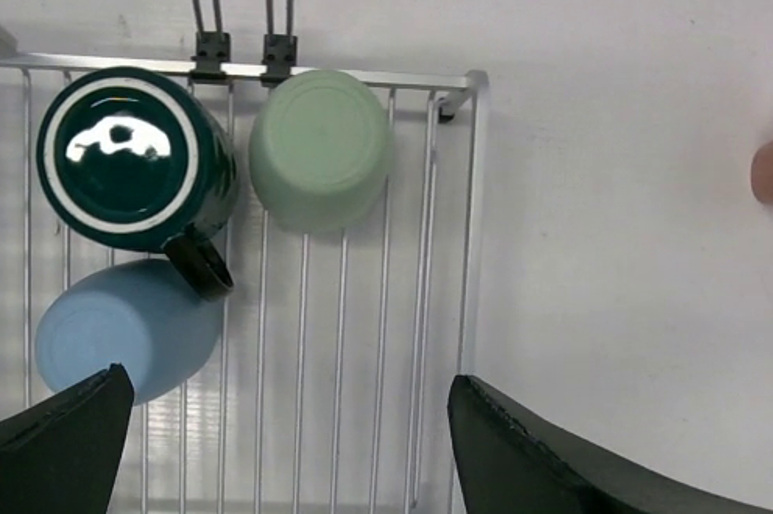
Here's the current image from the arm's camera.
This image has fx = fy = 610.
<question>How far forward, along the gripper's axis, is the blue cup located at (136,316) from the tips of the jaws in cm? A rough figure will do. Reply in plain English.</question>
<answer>Measured along the approach axis, the fingertips are short of the blue cup located at (136,316) by 8 centimeters.</answer>
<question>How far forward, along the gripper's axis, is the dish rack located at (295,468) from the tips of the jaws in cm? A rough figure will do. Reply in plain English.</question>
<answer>Measured along the approach axis, the fingertips are short of the dish rack located at (295,468) by 10 centimeters.</answer>
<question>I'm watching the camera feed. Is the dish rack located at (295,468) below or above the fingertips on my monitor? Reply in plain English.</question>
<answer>The dish rack located at (295,468) appears below the fingertips in the photo.</answer>
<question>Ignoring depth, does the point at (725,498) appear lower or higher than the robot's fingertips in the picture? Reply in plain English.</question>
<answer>The point at (725,498) is lower in the picture.</answer>
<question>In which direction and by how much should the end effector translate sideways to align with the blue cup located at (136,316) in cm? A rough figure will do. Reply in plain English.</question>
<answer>Seen from the wrist camera, the blue cup located at (136,316) is offset from the fingertips by 7 centimeters left.</answer>
